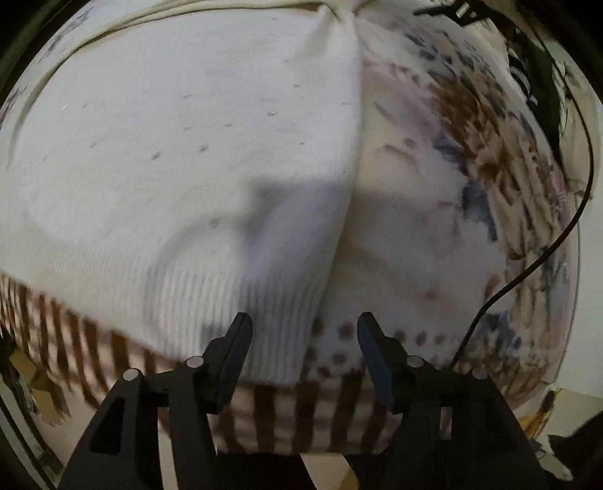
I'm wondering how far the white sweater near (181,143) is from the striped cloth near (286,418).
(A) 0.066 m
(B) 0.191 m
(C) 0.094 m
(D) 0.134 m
B

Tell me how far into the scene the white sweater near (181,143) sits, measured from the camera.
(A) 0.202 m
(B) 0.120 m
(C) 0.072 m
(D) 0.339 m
B

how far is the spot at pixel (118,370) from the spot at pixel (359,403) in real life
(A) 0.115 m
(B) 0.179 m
B

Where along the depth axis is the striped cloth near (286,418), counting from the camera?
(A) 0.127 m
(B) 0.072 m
A

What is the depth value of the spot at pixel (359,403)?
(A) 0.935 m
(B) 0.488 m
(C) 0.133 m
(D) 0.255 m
C

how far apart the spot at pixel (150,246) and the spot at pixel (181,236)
0.021 m.

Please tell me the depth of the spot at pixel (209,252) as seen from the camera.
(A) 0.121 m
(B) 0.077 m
A

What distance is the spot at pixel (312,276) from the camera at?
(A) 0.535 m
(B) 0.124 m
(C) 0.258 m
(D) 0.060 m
B

